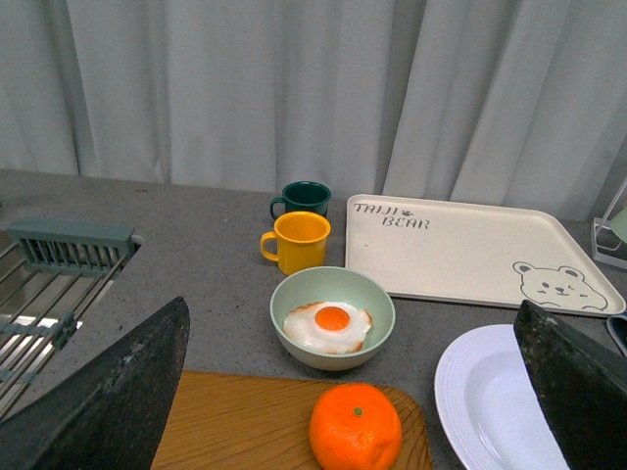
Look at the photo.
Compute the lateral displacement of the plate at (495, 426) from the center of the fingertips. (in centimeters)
Right: 16.4 centimeters.
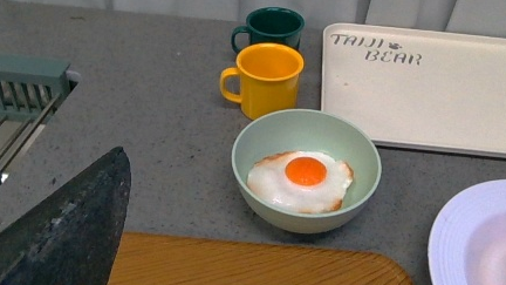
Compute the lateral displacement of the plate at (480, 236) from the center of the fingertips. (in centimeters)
Right: 16.7 centimeters.
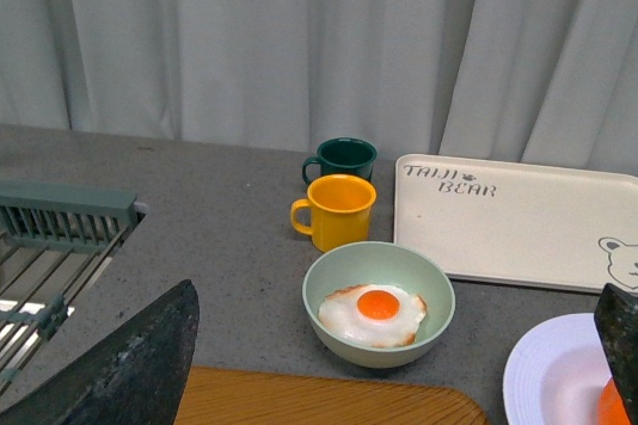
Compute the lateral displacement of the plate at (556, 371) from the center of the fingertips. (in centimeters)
Right: 16.7 centimeters.
